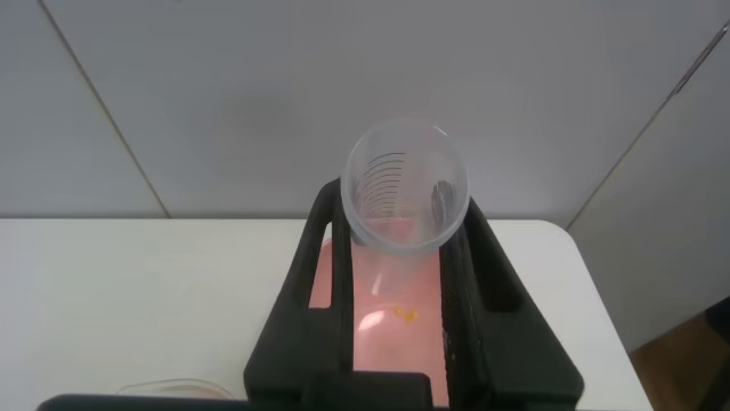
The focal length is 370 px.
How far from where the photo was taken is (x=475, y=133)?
284 millimetres

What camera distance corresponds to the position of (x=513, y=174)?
1.045ft

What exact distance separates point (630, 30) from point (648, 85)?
0.05 metres

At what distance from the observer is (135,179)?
315 mm

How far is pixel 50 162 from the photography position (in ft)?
0.98

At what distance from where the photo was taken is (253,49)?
22.9 centimetres

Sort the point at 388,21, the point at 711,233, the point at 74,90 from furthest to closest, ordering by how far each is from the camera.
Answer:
the point at 711,233 > the point at 74,90 > the point at 388,21

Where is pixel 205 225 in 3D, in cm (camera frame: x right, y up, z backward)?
(-14.5, -1.5, -34.3)

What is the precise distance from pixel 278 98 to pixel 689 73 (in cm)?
27.7

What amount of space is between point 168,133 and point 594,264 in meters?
0.46

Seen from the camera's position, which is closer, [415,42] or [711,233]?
[415,42]

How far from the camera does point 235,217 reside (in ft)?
1.16

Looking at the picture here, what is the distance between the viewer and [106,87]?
0.811ft

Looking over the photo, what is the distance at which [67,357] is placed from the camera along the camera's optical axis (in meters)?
0.26

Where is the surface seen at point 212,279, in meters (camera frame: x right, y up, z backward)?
(-0.125, -0.058, -0.308)

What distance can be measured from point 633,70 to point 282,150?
255 mm

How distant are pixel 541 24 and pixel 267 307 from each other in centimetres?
27.4

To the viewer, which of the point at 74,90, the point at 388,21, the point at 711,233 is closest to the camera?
the point at 388,21

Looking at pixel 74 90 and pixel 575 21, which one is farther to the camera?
pixel 74 90

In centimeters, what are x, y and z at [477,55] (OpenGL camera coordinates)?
(7.4, 9.9, -23.6)

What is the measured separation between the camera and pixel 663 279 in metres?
0.44

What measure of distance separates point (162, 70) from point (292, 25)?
0.09 metres

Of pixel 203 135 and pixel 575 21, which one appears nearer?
pixel 575 21
